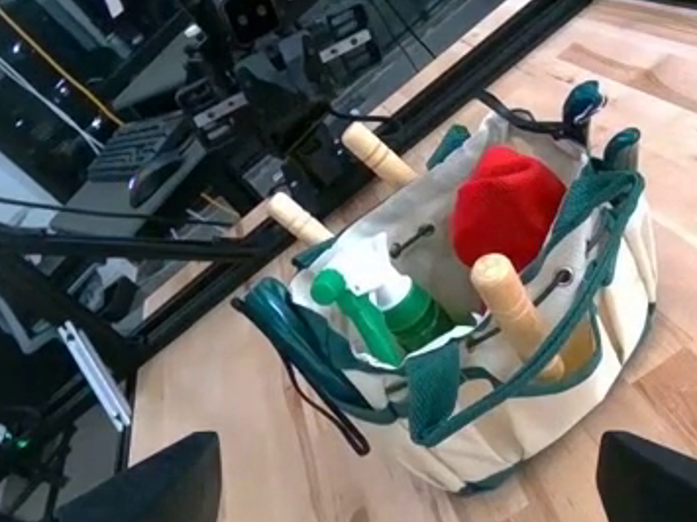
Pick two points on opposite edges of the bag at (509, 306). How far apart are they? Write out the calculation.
True size ≈ 17.7 cm
Edges: (408, 187), (594, 407)
Size in pixels = √((594 − 408)² + (407 − 187)²) = 288 px
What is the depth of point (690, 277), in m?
0.399
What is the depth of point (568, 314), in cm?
26.7
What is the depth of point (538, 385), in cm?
29.2
